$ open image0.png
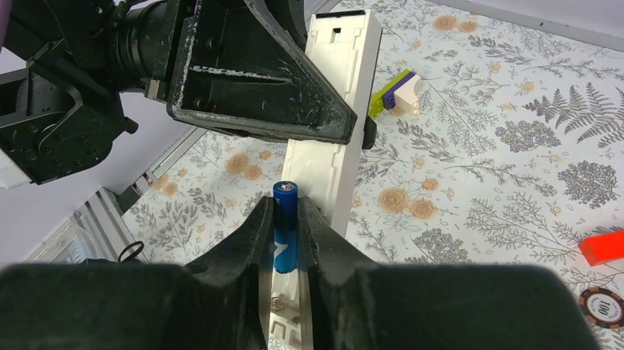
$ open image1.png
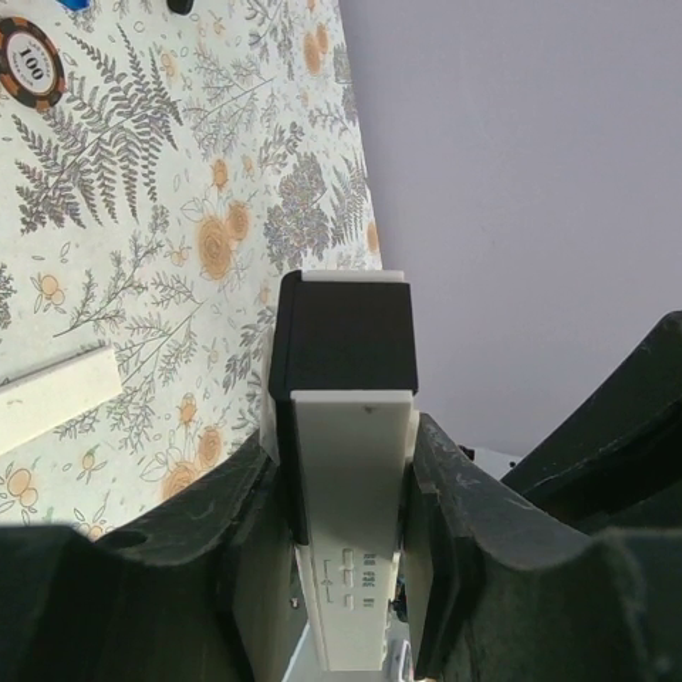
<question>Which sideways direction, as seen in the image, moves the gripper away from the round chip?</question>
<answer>Right</answer>
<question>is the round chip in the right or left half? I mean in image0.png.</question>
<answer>Right</answer>
